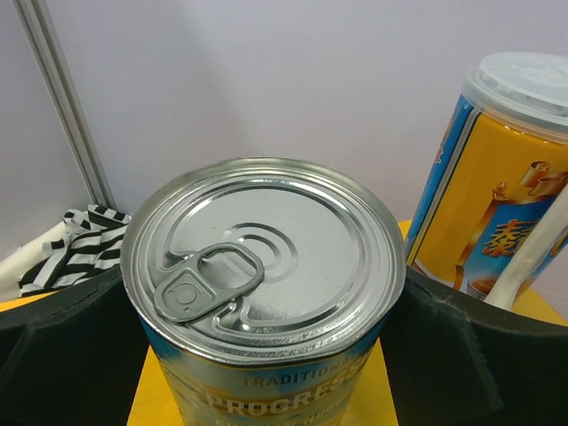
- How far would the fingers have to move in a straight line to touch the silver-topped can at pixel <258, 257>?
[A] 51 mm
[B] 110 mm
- A
